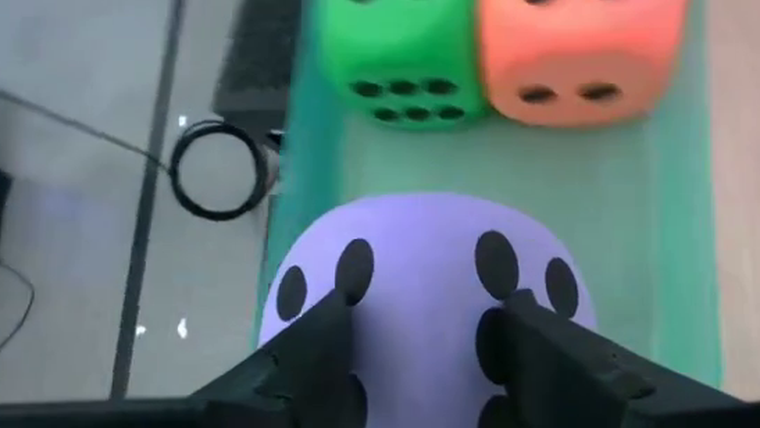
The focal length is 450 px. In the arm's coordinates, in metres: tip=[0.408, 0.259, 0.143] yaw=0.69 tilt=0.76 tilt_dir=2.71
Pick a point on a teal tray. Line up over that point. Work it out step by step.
Teal tray: pixel (657, 223)
Where the gripper would land: (424, 305)
Error right in the picture ≈ 0.075 m
Error up in the picture ≈ 0.052 m
Picture right, in the arm's axes = (cos(yaw), sin(yaw)) = (cos(0.69), sin(0.69)) = (0.771, 0.637)
Picture up, in the arm's axes = (-sin(yaw), cos(yaw)) = (-0.637, 0.771)
Move = error right · picture right + error up · picture up = 0.075 · (0.771, 0.637) + 0.052 · (-0.637, 0.771) = (0.025, 0.088) m
Goal = tip + move = (0.408, 0.259) + (0.025, 0.088) = (0.433, 0.347) m
Distance to move = √(0.025² + 0.088²) = 0.091 m
Lined up before moving (within 0.02 m)? 0.091 ≥ 0.02, so no
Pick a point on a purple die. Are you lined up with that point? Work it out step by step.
Purple die: pixel (420, 273)
Where the gripper would land: (424, 305)
Error right in the picture ≈ 0.003 m
Error up in the picture ≈ 0.005 m
Picture right, in the arm's axes = (cos(yaw), sin(yaw)) = (cos(0.69), sin(0.69)) = (0.771, 0.637)
Picture up, in the arm's axes = (-sin(yaw), cos(yaw)) = (-0.637, 0.771)
Move = error right · picture right + error up · picture up = 0.003 · (0.771, 0.637) + 0.005 · (-0.637, 0.771) = (-0.001, 0.006) m
Goal = tip + move = (0.408, 0.259) + (-0.001, 0.006) = (0.407, 0.265) m
Distance to move = √((-0.001)² + 0.006²) = 0.006 m
Lined up (within 0.02 m)? 0.006 < 0.02, so yes
